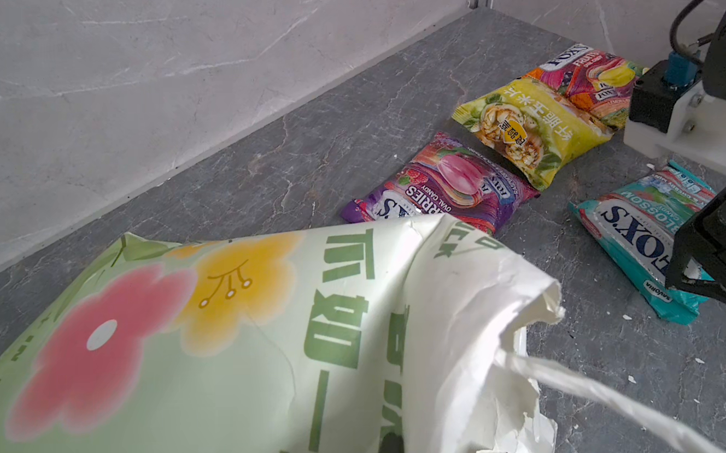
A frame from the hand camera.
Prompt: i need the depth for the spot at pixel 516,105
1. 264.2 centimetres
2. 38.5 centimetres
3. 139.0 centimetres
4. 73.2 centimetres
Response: 2

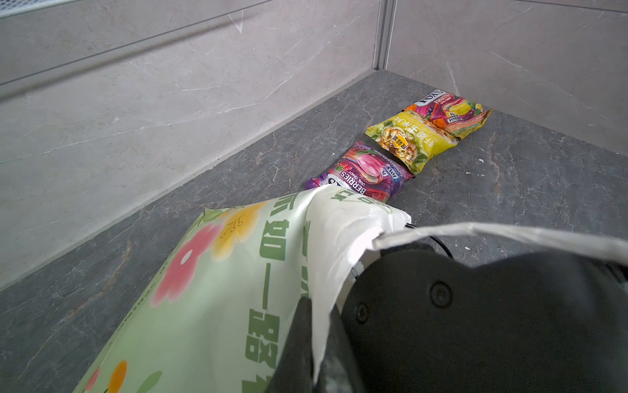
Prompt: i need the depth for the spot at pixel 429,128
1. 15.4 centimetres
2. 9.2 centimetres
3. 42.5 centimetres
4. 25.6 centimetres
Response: 3

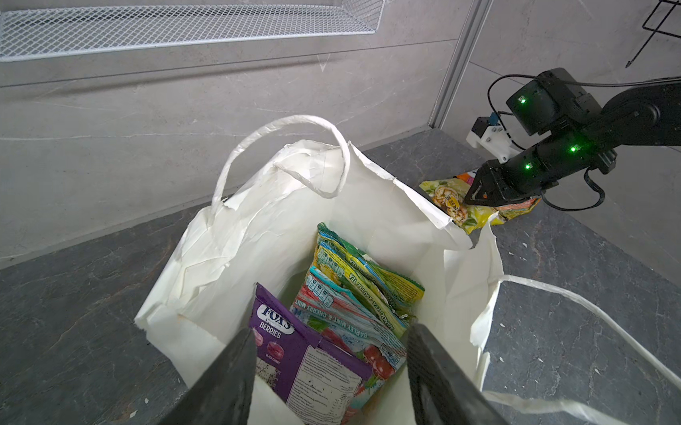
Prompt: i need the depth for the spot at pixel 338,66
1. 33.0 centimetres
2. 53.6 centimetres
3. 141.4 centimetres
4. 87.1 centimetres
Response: 2

